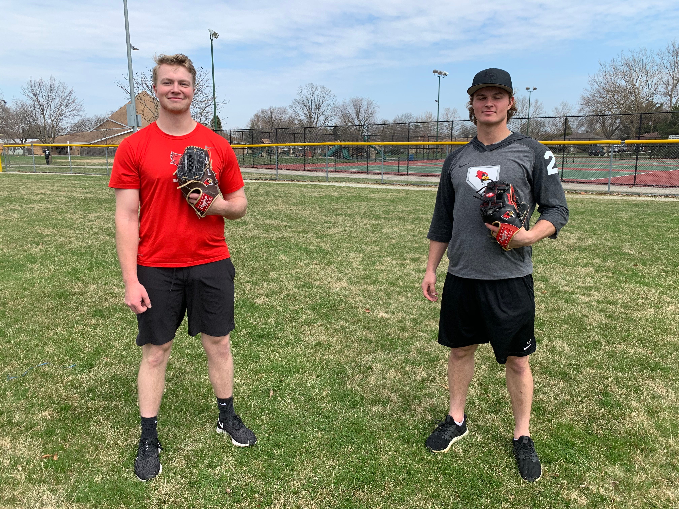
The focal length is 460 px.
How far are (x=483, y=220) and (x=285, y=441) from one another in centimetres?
171

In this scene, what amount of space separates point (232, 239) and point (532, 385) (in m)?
6.35

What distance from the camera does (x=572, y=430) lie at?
2807 mm

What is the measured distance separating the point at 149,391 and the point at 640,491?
2.60 meters

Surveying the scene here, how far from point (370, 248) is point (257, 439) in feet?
16.5

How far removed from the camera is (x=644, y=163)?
2295cm

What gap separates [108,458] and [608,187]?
16.3 m

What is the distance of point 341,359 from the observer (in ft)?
12.5

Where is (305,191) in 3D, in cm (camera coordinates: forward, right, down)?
(1555, -116, -214)

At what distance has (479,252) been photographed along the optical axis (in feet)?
7.68

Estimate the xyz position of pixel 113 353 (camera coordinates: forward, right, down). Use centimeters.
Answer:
(378, -187, 82)

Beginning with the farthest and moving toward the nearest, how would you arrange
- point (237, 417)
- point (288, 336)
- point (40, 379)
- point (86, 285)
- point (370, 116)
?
1. point (370, 116)
2. point (86, 285)
3. point (288, 336)
4. point (40, 379)
5. point (237, 417)

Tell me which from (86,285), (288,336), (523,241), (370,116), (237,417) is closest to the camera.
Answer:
(523,241)

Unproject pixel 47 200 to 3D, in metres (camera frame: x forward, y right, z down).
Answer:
(12.41, -7.94, -1.47)

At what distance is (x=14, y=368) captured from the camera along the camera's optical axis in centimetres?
347

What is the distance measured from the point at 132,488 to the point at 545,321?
3847 mm

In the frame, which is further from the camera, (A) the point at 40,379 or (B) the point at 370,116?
(B) the point at 370,116

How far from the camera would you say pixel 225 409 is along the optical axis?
2748 mm

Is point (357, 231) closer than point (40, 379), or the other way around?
point (40, 379)

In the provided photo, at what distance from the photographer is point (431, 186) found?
691 inches

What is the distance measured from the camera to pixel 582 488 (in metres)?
2.35

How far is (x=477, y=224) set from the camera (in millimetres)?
2336

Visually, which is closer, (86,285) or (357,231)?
(86,285)
